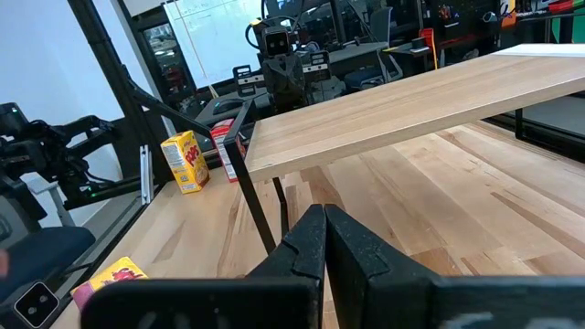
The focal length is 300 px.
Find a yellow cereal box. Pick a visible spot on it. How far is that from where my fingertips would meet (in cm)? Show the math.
Where the fingertips would meet: at (327, 215), depth ≈ 10.9 cm
Yellow cereal box: at (181, 150), depth ≈ 62.4 cm
Forward = object depth - fingertip depth = 62.4 - 10.9 = 51.5 cm
Right of the fingertips ≈ -25.7 cm
Down from the fingertips ≈ -4.9 cm
Straight-line distance = √(forward² + right² + down²) = √(51.5² + (-25.7)² + (-4.9)²) = 57.8 cm
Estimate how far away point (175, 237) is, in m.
0.497
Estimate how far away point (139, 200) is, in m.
0.718
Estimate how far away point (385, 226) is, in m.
0.377
